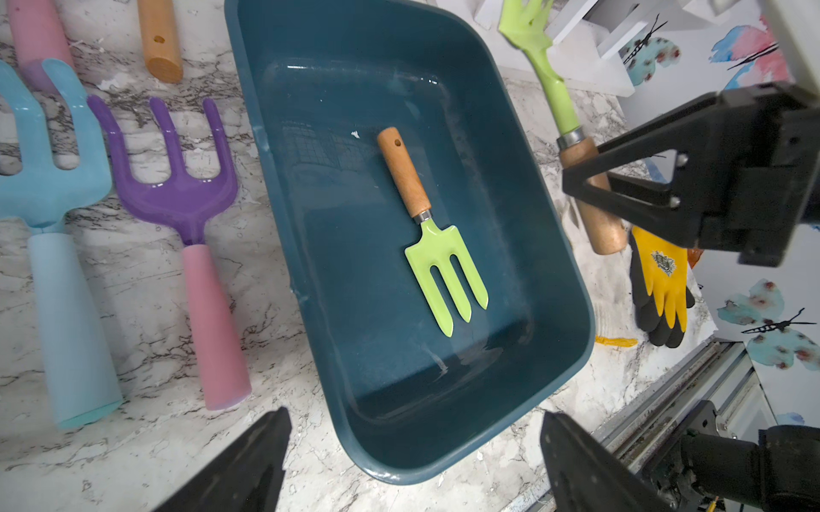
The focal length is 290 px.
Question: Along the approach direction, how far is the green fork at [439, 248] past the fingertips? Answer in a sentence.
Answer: The remaining forward travel before the fingers are even with the green fork at [439, 248] is 0.203 metres.

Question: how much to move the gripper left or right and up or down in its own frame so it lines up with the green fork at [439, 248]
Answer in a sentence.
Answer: To center the green fork at [439, 248] on the tool axis, the gripper moves 0.026 metres to the right and 0.033 metres down.

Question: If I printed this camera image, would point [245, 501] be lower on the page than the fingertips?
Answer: Yes.

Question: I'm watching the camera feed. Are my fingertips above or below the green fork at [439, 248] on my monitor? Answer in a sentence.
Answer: The fingertips appear below the green fork at [439, 248] in the photo.

